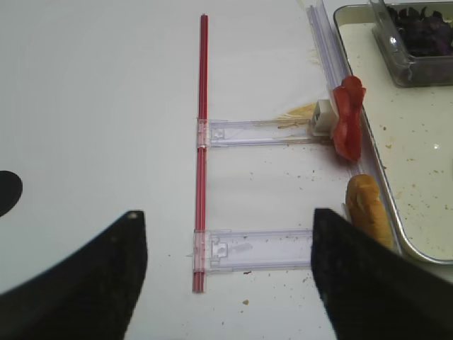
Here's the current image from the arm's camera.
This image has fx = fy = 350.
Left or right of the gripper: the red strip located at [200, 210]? left
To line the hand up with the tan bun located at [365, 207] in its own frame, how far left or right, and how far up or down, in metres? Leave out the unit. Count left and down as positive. -0.104, 0.062
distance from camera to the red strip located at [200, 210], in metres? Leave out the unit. 0.354
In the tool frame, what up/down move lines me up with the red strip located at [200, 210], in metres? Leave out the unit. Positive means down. 0.114
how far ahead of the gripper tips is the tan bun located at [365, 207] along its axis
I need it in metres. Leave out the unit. 0.124
